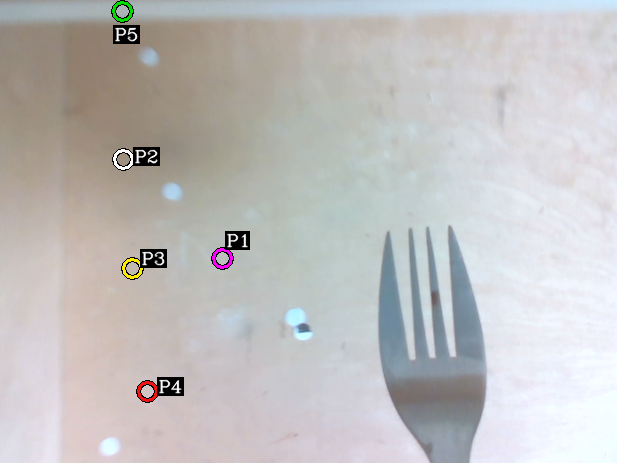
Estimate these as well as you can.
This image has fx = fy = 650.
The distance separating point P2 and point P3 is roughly 2.0 inches.
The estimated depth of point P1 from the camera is 12.0 inches.
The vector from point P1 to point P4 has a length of 2.7 inches.
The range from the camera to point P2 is 12.0 inches.
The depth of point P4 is 12.0 inches.
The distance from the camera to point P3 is 12.0 inches.
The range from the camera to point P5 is 11.9 inches.
